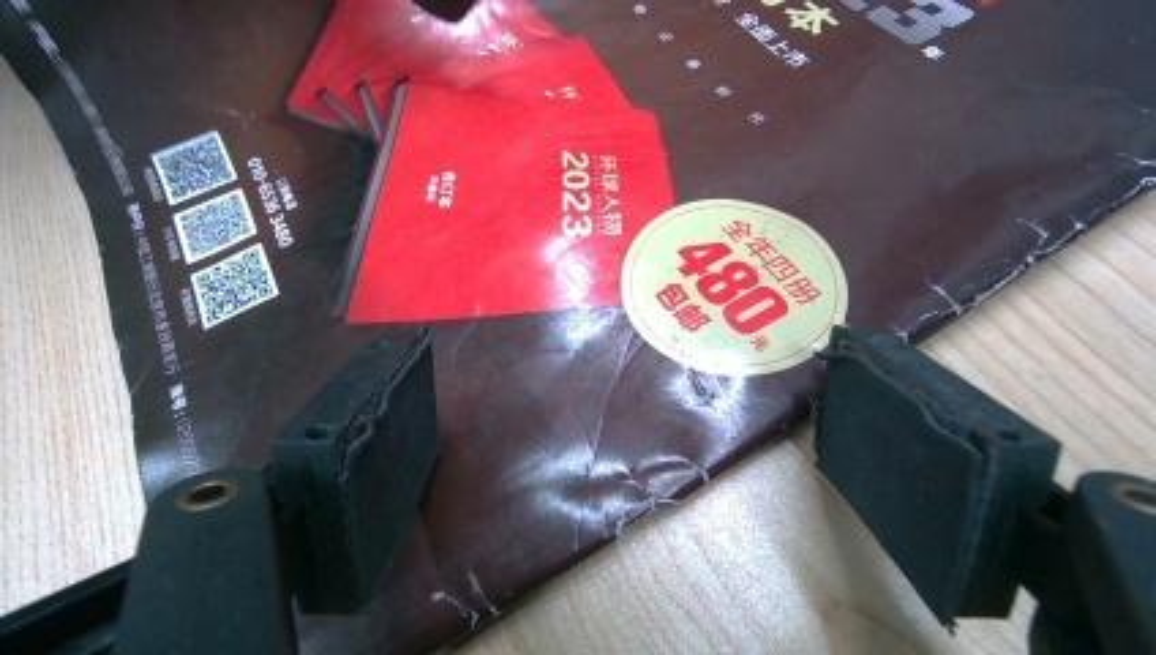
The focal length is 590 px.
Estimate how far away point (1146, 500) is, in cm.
5.5
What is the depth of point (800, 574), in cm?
9.3
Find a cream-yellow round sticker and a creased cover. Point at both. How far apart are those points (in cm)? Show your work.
Cream-yellow round sticker: at (732, 271), depth ≈ 11.7 cm
Creased cover: at (936, 126), depth ≈ 13.4 cm
Offset across the image ≈ 6.2 cm
Depth offset = 13.4 − 11.7 = 1.7 cm
Total distance = √(offset across the image² + depth offset²) = √(6.2² + 1.7²) = 6.4 cm
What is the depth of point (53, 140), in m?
0.165
